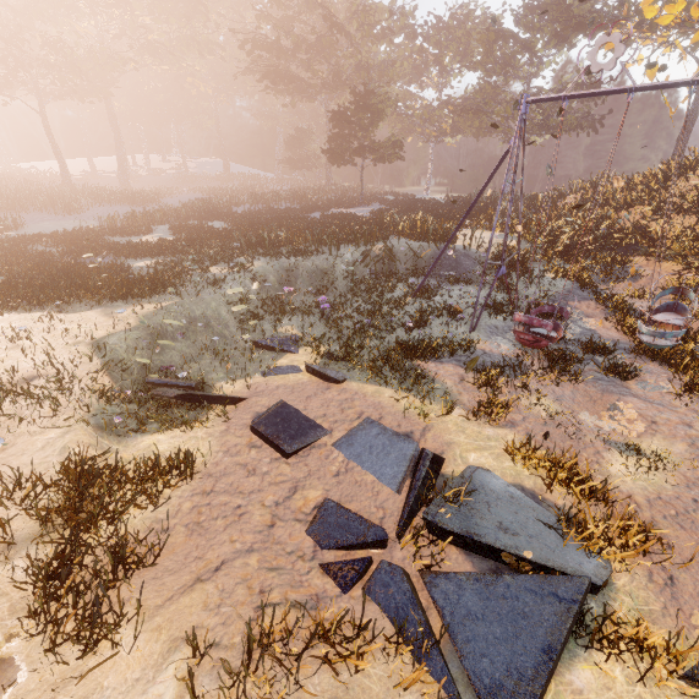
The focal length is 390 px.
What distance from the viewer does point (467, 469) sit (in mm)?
6541

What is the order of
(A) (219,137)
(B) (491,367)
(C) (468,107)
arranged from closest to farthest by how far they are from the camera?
(B) (491,367)
(C) (468,107)
(A) (219,137)

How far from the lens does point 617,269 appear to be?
16744 millimetres

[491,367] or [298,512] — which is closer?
[298,512]

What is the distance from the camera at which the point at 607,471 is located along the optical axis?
6579 mm

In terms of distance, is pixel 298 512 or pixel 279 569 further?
pixel 298 512

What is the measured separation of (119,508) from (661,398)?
36.3ft

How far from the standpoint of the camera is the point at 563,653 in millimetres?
4106

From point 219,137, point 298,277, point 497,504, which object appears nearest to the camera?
point 497,504

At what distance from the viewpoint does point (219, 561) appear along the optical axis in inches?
201

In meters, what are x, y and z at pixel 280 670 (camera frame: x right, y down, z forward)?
(-0.67, 3.18, 3.86)

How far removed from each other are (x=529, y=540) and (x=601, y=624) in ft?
3.71

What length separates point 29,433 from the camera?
7449 mm

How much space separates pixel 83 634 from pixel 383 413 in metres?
5.62

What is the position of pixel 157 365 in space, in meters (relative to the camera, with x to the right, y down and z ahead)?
(-5.02, 0.42, 10.48)

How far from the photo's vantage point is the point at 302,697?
3.68 meters

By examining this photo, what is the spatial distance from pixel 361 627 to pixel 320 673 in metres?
0.65

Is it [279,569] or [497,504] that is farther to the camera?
[497,504]

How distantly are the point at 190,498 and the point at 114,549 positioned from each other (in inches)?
51.0

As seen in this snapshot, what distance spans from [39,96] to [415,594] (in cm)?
5609

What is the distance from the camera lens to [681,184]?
19632 millimetres

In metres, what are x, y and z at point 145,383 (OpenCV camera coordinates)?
(-4.86, 0.82, 9.53)

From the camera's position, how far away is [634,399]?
27.9ft
